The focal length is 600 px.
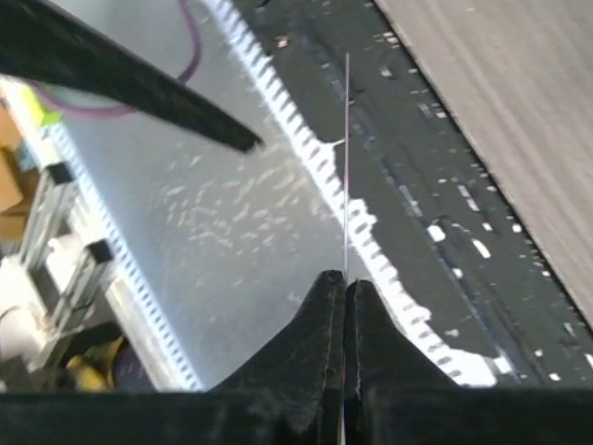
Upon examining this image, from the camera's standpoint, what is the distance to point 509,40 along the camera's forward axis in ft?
1.015

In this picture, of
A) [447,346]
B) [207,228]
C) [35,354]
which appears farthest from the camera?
[35,354]

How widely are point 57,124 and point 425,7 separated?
0.581 metres

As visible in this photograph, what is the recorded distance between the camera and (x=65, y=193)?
81.1cm

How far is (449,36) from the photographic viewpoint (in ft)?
1.104

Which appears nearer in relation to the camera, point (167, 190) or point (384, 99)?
point (384, 99)

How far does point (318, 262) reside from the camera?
48.2 centimetres

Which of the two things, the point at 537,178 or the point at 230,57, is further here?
the point at 230,57

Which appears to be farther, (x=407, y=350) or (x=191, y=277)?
(x=191, y=277)

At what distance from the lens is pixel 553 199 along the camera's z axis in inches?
12.54

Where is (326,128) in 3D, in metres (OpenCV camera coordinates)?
(0.023, -0.068, 0.431)

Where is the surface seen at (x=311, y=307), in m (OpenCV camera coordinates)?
(0.003, 0.016, 0.111)

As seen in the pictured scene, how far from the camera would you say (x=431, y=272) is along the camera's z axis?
399 millimetres

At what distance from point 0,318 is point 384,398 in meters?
1.084

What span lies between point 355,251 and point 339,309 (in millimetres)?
339

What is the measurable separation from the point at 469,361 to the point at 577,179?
0.499 feet

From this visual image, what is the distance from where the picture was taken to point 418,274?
1.338ft

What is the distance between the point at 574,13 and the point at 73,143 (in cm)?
63.5

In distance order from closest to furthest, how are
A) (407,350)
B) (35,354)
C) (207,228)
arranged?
(407,350) → (207,228) → (35,354)

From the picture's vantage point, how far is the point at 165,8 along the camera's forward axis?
53.5 cm

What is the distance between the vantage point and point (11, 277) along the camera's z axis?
0.977 meters

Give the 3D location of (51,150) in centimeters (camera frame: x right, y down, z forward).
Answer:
(-31.9, -9.5, 81.5)

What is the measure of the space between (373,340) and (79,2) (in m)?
0.653
